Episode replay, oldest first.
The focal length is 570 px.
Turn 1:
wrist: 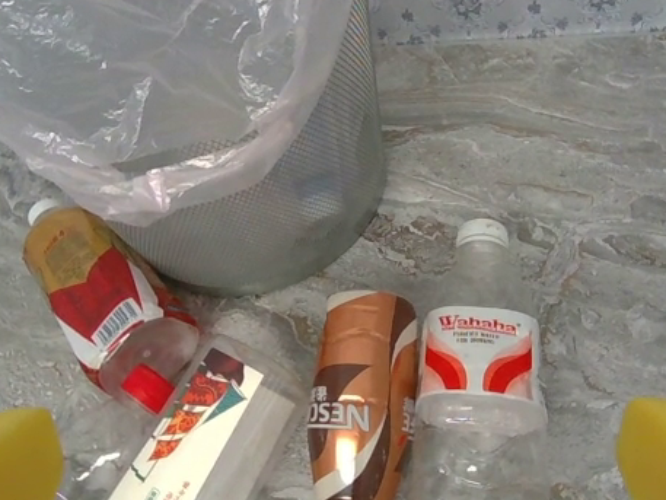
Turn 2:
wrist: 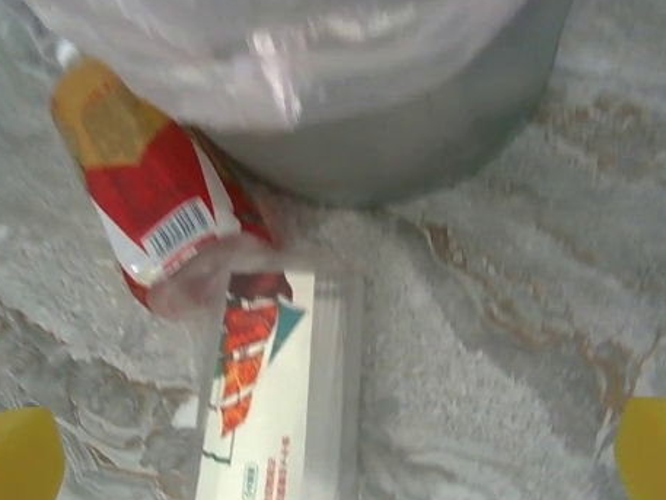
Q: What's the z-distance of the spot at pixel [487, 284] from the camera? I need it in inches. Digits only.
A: 11.0
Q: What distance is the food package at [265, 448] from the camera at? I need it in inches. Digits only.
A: 8.3
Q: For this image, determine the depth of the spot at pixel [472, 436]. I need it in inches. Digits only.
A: 10.2
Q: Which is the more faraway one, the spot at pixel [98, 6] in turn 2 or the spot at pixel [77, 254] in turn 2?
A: spot at pixel [77, 254] in turn 2
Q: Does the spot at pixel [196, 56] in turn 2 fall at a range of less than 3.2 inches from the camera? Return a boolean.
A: false
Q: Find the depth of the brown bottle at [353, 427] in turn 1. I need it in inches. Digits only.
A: 11.4
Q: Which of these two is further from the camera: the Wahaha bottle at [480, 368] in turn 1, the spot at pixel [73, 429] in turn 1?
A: spot at pixel [73, 429] in turn 1
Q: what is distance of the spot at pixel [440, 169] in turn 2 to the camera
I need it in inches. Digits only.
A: 11.0
